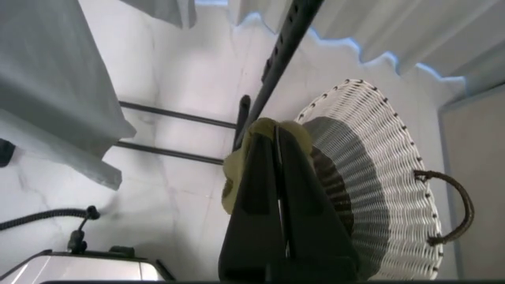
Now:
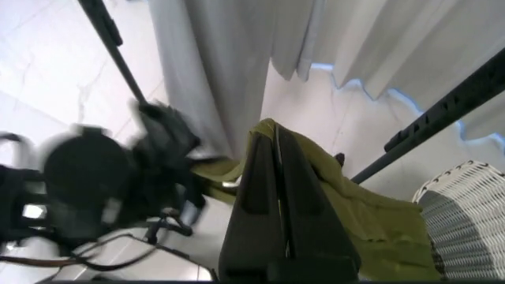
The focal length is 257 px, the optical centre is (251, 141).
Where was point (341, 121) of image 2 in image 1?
[244, 61]
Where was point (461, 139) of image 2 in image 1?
[360, 62]
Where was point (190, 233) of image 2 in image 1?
[94, 213]
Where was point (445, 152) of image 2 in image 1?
[347, 77]
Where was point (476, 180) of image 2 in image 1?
[357, 98]
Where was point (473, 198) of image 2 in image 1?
[357, 116]
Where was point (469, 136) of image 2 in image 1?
[365, 57]
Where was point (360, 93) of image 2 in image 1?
[261, 27]
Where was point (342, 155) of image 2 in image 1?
[247, 97]
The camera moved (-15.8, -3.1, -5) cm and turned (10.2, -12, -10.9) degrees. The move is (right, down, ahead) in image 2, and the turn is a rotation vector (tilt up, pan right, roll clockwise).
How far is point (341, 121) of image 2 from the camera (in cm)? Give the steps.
Same point in image 1: (244, 61)
Lens distortion: small
With the camera's turn undone = (244, 61) rotated by (-10.2, 12, 10.9) degrees = (308, 113)
Parallax in x = 308 - 341 = -33 px
Pixels from centre = 308 - 251 = 57 px
Depth = (focal length * move right - pixels from centre * move ahead) / parallax = (257 * (-15.8) - 57 * (-5)) / (-33) = (-4060.6 - (-285)) / (-33) = -3775.6 / (-33) = 114.4 cm
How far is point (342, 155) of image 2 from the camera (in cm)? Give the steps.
Same point in image 1: (247, 97)
Lens distortion: small
With the camera's turn undone = (247, 97) rotated by (-10.2, 12, 10.9) degrees = (305, 148)
Parallax in x = 305 - 342 = -37 px
Pixels from centre = 305 - 251 = 54 px
Depth = (focal length * move right - pixels from centre * move ahead) / parallax = (257 * (-15.8) - 54 * (-5)) / (-37) = (-4060.6 - (-270)) / (-37) = -3790.6 / (-37) = 102.4 cm
